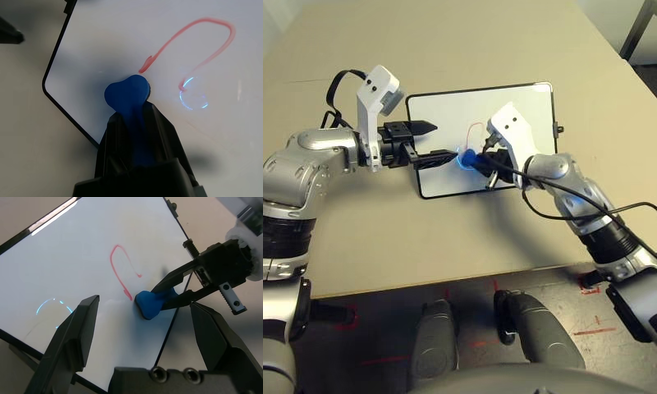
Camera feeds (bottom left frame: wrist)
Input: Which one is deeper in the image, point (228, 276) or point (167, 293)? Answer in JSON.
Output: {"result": "point (167, 293)"}
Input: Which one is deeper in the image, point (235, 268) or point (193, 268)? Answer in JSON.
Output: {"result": "point (193, 268)"}
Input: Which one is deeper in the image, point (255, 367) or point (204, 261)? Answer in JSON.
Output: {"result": "point (204, 261)"}
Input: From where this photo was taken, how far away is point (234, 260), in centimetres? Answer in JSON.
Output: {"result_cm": 17.6}
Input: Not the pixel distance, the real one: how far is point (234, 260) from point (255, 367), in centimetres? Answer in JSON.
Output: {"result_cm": 14.2}
